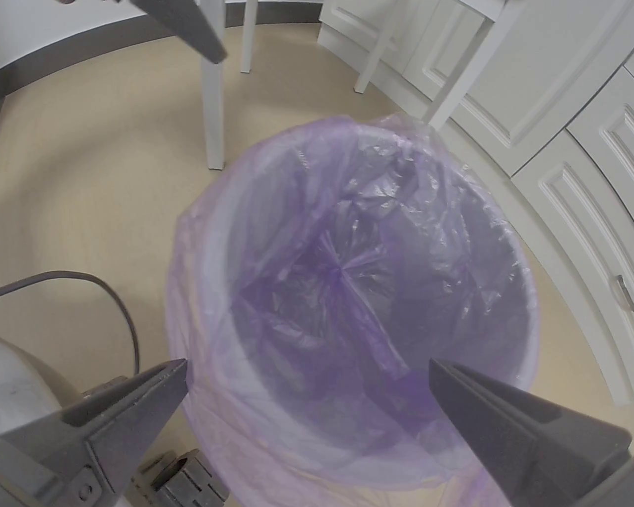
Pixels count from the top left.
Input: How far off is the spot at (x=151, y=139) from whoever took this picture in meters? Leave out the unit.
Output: 0.417
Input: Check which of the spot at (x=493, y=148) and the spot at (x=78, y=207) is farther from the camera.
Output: spot at (x=493, y=148)
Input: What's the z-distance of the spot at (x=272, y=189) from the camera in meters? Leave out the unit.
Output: 0.159
